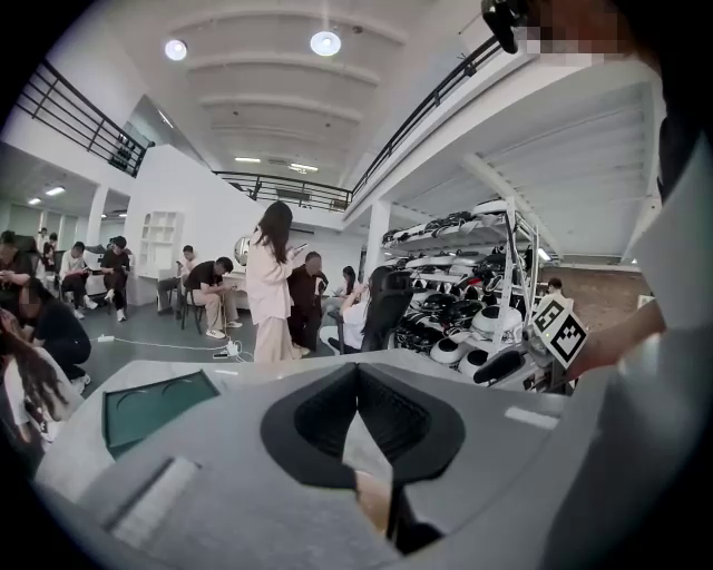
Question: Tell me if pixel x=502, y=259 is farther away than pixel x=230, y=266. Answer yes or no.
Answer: no

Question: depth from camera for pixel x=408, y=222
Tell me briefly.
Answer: Pixel x=408, y=222 sits about 3.71 meters away.

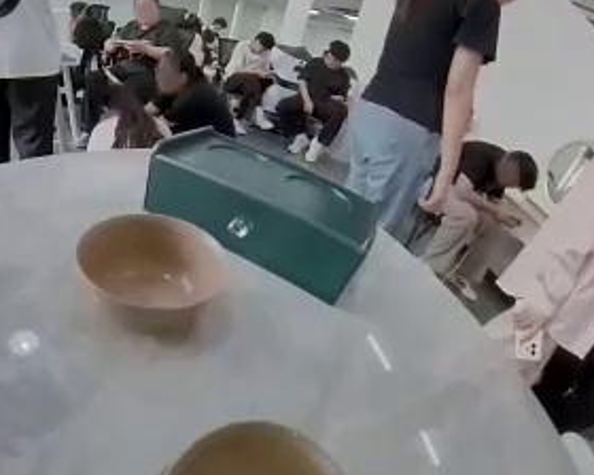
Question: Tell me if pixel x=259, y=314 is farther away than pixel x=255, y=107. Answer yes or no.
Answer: no

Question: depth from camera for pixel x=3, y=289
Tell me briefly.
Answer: Pixel x=3, y=289 sits about 0.20 meters away.

